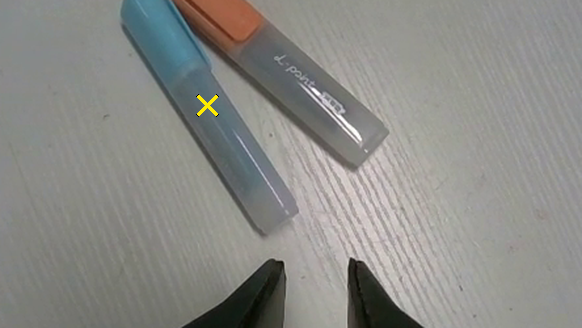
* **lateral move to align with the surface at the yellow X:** Left by 0.048 meters.
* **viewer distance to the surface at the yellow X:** 0.211 meters.
